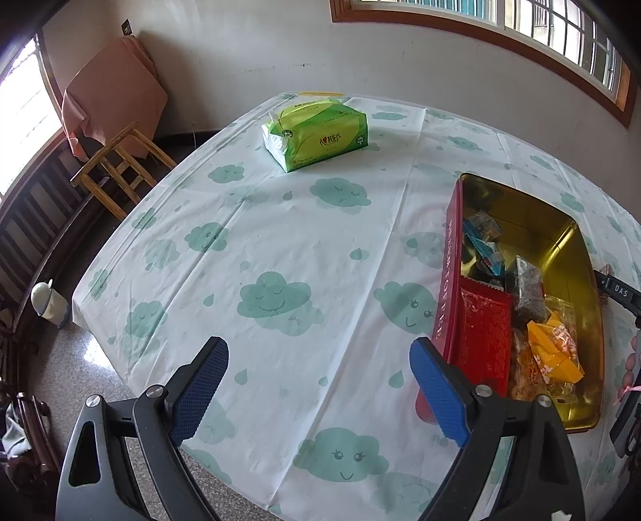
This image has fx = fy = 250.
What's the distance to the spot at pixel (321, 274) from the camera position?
226 millimetres
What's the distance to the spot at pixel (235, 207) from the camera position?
292 millimetres
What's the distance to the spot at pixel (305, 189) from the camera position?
292 millimetres
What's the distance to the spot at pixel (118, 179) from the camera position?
703 millimetres
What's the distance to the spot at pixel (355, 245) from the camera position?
239 millimetres
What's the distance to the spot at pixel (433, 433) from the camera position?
141 millimetres
